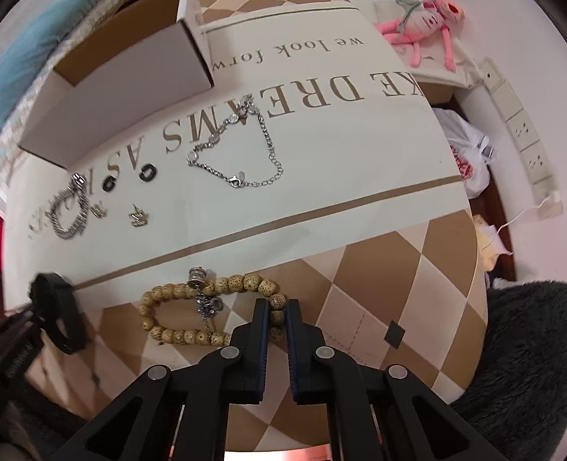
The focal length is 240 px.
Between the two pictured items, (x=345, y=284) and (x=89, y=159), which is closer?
(x=345, y=284)

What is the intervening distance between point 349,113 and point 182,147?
0.123 m

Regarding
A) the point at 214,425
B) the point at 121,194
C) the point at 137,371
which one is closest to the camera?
the point at 214,425

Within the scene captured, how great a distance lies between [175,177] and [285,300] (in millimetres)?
111

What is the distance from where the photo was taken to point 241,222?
14.2cm

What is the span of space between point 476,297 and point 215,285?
0.182 meters

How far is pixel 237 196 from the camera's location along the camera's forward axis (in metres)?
0.145

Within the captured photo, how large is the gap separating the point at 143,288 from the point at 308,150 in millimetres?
145

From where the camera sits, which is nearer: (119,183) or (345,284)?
(345,284)

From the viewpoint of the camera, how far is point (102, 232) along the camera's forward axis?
0.487ft

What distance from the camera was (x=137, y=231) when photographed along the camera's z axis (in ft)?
0.479

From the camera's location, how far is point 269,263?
13.7 centimetres

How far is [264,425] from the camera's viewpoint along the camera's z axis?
118 mm

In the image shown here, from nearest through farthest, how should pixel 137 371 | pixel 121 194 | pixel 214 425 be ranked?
pixel 214 425 → pixel 137 371 → pixel 121 194

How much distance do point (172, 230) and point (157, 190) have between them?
3.4cm

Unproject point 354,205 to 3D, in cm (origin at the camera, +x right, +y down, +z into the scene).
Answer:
(4.3, -1.6, 13.9)

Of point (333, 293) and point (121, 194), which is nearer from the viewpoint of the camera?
point (333, 293)

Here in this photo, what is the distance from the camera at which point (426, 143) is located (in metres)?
0.144

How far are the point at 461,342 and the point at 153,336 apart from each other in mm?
216

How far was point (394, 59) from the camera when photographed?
0.523 feet

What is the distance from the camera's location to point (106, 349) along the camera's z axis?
0.435 ft

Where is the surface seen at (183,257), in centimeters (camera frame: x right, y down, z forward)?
(-6.3, 1.7, 14.1)

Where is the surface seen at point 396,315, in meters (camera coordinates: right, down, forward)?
(0.070, 0.051, 0.127)
